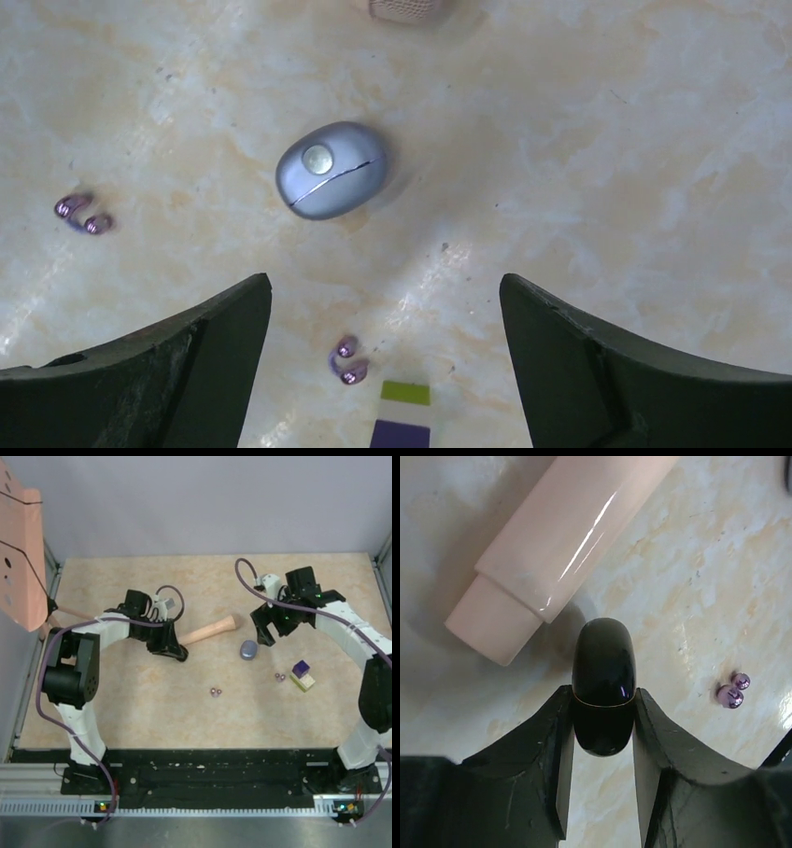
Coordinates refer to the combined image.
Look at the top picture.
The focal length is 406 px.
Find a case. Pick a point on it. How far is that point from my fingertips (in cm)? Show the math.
Where the fingertips would meet: at (385, 282), depth ≈ 14.9 cm
Case: at (333, 171), depth ≈ 21.5 cm
Forward = object depth - fingertip depth = 21.5 - 14.9 = 6.6 cm
Right of the fingertips ≈ -3.0 cm
Down from the fingertips ≈ -5.0 cm
Distance = √(forward² + right² + down²) = √(6.6² + (-3.0)² + (-5.0)²) = 8.8 cm
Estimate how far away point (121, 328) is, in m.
0.278
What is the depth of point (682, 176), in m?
0.230
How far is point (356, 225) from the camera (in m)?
0.250
